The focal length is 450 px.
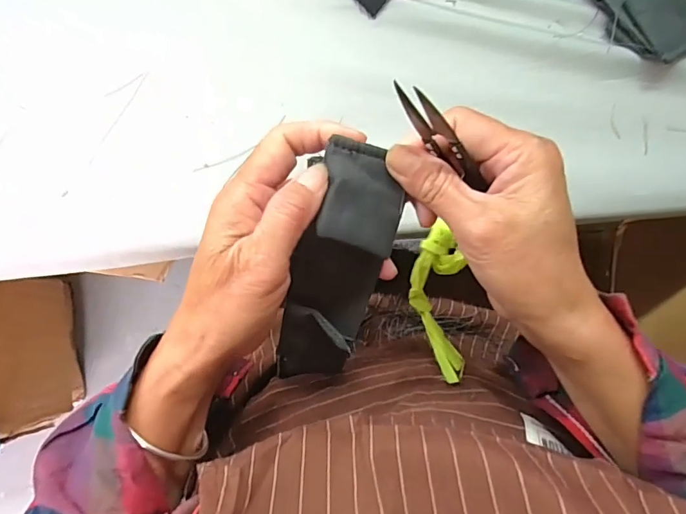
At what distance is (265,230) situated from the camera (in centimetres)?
20.1

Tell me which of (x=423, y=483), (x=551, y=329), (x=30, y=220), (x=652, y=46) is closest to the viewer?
(x=423, y=483)

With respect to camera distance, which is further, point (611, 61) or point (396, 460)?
point (611, 61)

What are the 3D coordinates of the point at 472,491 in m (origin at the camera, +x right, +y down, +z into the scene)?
(0.050, 0.092, 0.176)

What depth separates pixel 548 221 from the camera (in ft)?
0.646

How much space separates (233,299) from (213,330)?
19 millimetres

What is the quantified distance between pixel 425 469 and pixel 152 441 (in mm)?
132

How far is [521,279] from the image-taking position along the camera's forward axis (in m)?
0.200

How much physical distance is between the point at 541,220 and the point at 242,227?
133mm

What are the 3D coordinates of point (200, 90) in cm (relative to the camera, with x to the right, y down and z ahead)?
(-10.8, -12.5, 33.9)

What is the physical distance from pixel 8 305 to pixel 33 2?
725mm

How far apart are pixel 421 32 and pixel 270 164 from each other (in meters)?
0.193

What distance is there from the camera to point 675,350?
1.343ft

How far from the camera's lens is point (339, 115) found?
334 millimetres

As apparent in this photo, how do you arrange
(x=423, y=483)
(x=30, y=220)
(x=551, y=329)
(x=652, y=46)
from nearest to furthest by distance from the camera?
(x=423, y=483)
(x=551, y=329)
(x=652, y=46)
(x=30, y=220)

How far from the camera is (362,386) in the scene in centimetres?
30.9

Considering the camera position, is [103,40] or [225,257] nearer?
[225,257]

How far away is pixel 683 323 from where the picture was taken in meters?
0.403

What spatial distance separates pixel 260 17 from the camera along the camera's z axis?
1.119 feet

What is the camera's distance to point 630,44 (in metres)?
0.323

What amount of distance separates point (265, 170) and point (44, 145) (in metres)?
0.223

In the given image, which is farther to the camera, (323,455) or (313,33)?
(313,33)

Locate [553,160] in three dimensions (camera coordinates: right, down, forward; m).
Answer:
(0.094, -0.043, 0.203)
